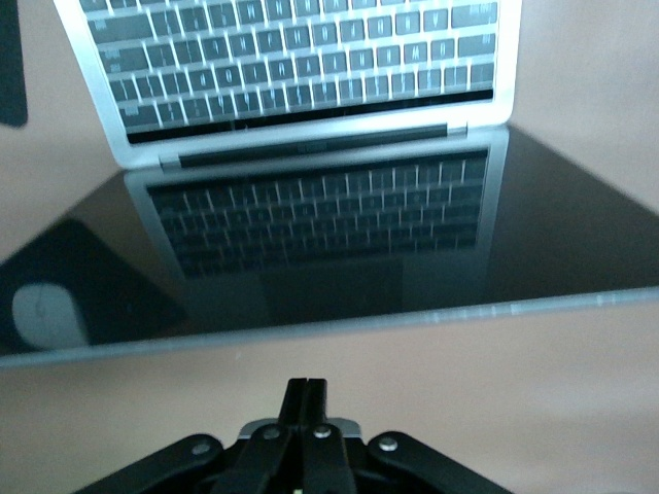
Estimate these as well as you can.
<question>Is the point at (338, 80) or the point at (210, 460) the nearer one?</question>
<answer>the point at (210, 460)</answer>
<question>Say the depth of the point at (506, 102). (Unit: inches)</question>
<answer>11.5 in</answer>
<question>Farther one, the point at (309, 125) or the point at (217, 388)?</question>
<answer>the point at (217, 388)</answer>
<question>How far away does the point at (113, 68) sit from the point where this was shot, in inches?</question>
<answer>10.7 in</answer>
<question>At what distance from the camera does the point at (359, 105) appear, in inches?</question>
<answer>11.4 in</answer>
